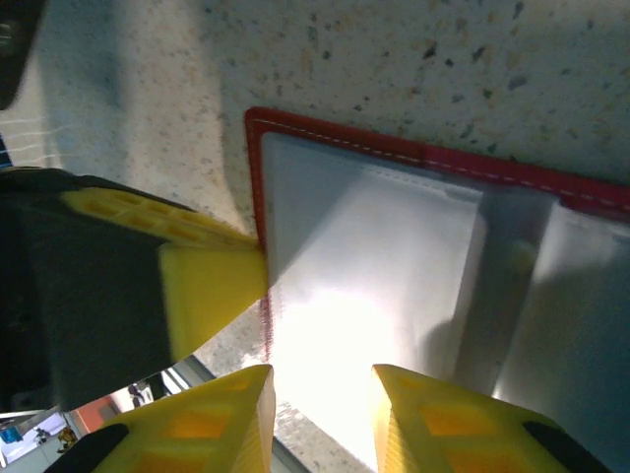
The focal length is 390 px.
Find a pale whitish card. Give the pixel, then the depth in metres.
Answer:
[394,267], 0.089 metres

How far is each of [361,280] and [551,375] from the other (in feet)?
0.147

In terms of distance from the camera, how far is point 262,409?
76mm

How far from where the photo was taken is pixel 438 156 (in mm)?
77

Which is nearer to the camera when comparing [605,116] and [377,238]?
[605,116]

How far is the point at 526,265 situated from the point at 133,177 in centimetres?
19.1

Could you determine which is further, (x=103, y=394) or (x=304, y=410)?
(x=304, y=410)

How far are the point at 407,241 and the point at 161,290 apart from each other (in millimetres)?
64

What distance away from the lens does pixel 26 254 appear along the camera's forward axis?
0.093 m

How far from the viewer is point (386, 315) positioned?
96mm

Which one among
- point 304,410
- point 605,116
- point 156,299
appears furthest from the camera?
point 304,410

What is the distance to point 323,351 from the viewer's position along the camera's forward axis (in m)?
0.123

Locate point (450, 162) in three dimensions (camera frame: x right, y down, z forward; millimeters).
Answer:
(26, -15, 75)

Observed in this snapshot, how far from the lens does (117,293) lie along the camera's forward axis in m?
0.099

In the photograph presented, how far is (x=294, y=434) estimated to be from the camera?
174 millimetres

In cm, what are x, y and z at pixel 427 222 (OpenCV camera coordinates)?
(2.3, -0.4, 7.9)

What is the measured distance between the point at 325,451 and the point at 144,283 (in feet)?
0.357

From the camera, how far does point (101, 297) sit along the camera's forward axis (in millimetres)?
99
